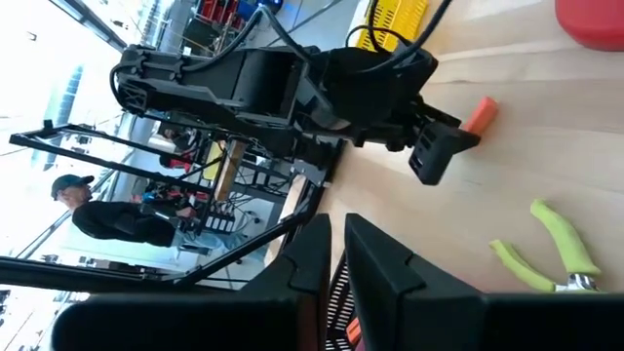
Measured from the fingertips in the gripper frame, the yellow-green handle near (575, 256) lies 19.4 centimetres right, 9.0 centimetres down and 10.9 centimetres forward.
